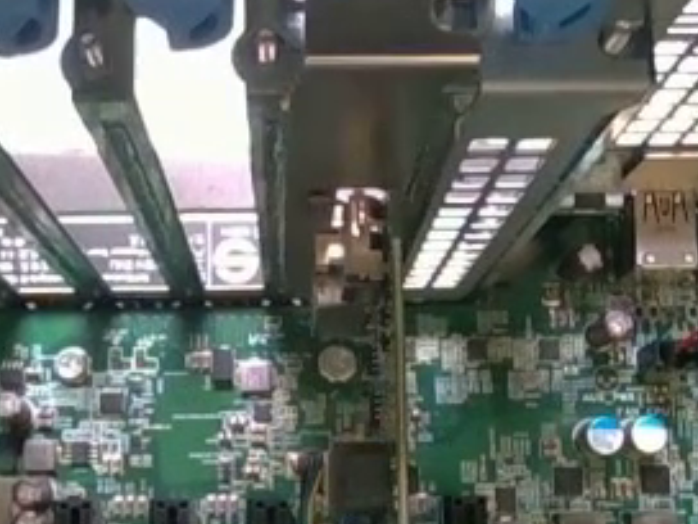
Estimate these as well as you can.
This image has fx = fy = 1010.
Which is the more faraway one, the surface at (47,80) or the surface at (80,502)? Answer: surface at (80,502)
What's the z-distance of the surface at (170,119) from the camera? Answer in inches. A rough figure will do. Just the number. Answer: 5
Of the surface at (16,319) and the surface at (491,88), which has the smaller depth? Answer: surface at (491,88)
